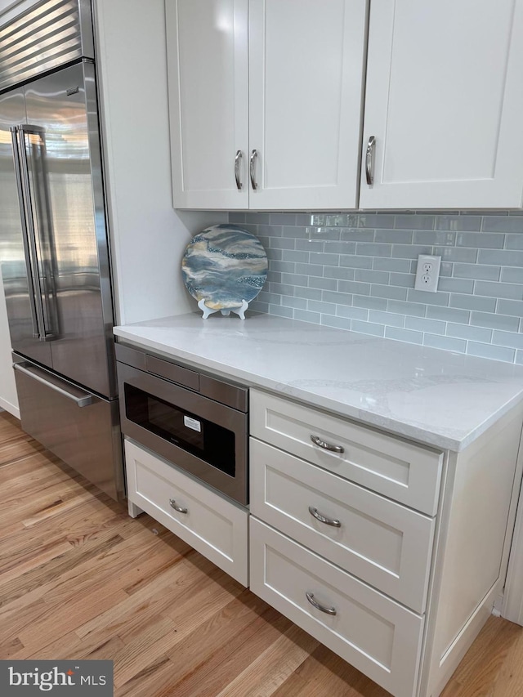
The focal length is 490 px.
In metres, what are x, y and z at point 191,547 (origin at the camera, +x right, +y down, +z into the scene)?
(-0.29, 0.81, 1.99)

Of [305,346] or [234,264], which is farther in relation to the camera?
[234,264]

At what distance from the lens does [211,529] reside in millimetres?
1745

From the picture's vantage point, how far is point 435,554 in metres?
1.12

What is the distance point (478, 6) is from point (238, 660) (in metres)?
1.90

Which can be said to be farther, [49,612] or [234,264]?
[234,264]

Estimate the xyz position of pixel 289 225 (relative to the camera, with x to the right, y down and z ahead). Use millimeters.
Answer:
(118, -517, 2041)

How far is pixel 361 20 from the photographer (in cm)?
133

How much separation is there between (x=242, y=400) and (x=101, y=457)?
101 centimetres

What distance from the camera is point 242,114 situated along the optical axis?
170 cm

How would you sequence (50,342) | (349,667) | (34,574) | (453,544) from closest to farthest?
(453,544) < (349,667) < (34,574) < (50,342)

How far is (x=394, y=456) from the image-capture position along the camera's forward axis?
1.13 meters

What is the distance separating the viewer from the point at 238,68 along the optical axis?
1.67 meters

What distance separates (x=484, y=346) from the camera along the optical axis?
156 centimetres

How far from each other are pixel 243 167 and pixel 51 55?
886mm

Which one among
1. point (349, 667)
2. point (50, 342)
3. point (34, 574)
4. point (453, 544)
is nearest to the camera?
point (453, 544)

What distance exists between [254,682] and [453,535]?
2.57 feet

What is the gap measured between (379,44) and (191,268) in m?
1.10

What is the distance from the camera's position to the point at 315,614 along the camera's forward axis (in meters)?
1.44

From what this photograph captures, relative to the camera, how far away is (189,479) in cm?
178

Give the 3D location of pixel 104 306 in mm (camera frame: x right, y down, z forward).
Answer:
(-622, -165, 1924)

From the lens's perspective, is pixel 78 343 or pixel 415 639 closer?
pixel 415 639

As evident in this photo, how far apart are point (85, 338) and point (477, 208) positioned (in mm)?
1575
